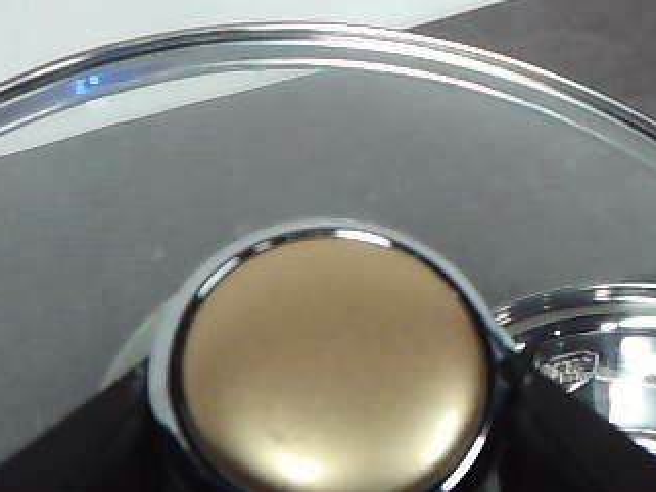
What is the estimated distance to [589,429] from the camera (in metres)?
0.105

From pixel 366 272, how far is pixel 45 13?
0.700 m

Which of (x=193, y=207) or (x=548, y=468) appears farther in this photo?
(x=193, y=207)

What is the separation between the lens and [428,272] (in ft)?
0.372

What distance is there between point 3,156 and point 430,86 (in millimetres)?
668

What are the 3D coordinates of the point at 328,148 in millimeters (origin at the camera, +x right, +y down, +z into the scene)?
(0, -79, 738)

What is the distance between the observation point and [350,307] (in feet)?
0.360

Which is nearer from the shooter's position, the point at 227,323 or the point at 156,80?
the point at 227,323

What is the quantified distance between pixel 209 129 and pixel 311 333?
0.702 meters

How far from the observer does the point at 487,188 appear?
636 millimetres

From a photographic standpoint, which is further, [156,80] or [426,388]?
[156,80]

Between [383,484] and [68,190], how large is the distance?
2.310ft

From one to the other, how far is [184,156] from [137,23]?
121 mm

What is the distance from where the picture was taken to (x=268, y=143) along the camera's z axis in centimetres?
76.4

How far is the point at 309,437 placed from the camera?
0.100m

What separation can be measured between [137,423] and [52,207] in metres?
0.675

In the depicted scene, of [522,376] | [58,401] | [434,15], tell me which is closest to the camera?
[522,376]

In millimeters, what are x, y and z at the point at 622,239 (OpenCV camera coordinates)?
(180, -4, 568)

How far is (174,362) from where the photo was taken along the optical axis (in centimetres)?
10.7

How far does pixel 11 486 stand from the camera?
93 millimetres

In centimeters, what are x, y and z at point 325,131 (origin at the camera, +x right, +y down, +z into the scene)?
(-0.2, -9.4, 75.3)

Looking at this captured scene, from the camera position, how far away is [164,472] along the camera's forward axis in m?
0.117

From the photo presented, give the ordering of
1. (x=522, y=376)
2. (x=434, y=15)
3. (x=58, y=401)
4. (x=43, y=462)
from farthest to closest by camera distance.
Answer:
1. (x=434, y=15)
2. (x=58, y=401)
3. (x=522, y=376)
4. (x=43, y=462)
